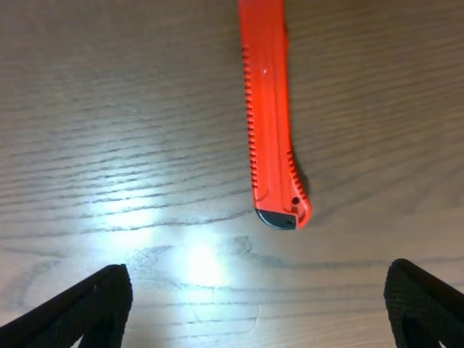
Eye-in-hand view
Question: Is the target, the red utility knife, left or right of where the fingers are? Answer in JSON.
Answer: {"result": "right"}

Question: How far in front of the end effector tip, along its axis, is the red utility knife in meters? Answer in JSON.
Answer: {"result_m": 0.104}

